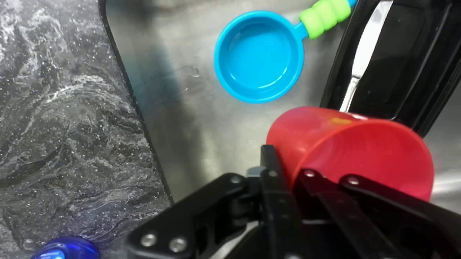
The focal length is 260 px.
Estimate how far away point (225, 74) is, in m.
0.37
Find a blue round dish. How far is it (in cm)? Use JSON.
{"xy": [260, 49], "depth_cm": 37.0}
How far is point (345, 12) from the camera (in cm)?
30.9
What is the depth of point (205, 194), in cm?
10.9
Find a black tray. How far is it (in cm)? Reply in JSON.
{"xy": [410, 79], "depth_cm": 38.0}
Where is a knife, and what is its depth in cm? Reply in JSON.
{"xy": [372, 31], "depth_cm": 35.4}
